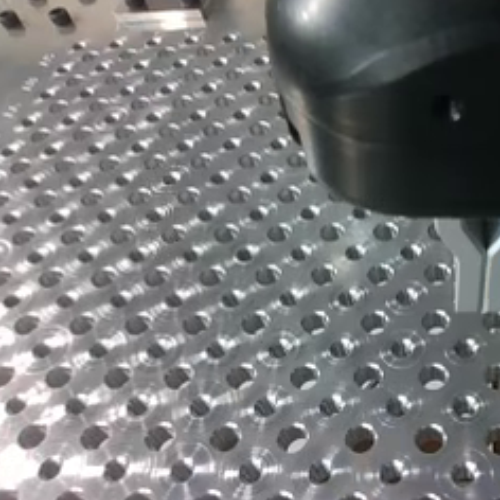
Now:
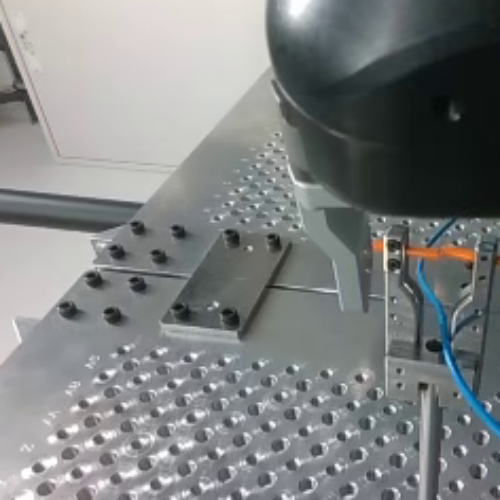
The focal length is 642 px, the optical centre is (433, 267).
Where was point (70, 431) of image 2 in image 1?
[35, 117]
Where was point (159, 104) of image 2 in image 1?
out of view
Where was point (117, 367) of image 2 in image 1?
[75, 59]
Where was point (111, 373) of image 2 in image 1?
[69, 66]
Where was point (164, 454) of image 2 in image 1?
[141, 122]
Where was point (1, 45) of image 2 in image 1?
out of view
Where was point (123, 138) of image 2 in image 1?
out of view
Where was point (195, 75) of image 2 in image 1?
out of view
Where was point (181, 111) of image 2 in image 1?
out of view
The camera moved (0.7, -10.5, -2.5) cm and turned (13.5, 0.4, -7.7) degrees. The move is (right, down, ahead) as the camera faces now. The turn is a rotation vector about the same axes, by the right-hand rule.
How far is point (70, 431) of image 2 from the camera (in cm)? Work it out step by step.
In image 1: (35, 117)
Lens distortion: small
With the camera's turn undone = (35, 117) rotated by (-13.5, -0.4, 7.7) degrees = (56, 220)
Parallax in y = 220 - 431 = -211 px
Pixels from centre = 220 - 267 = -47 px
Depth = (focal length · move down - pixels from centre · move ahead) / parallax = (642 · (-10.5) - (-47) · (-2.5)) / (-211) = (-6741 - 117.5) / (-211) = -6858.5 / (-211) = 32.5 cm
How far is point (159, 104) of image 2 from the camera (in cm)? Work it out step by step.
In image 1: out of view, so can't triangulate
Estimated depth ≈ 172.3 cm
